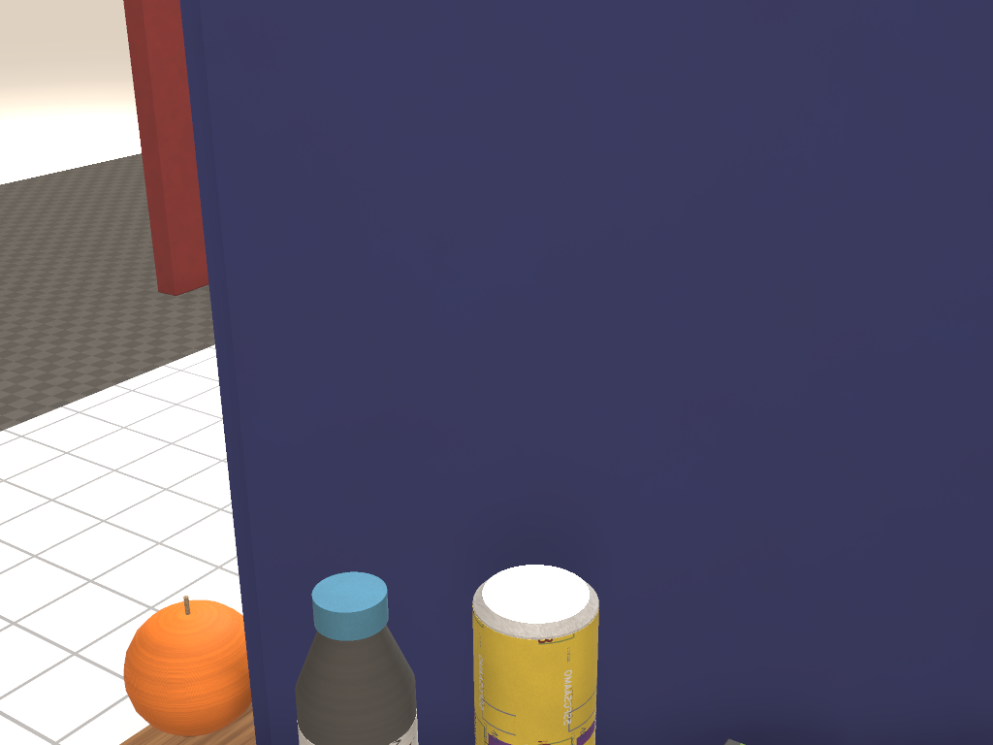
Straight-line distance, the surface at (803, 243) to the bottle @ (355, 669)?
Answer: 0.253m
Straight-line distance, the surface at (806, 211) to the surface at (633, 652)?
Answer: 0.226m
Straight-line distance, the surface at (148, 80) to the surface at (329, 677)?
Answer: 3.385m
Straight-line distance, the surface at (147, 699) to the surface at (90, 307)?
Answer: 3.335m
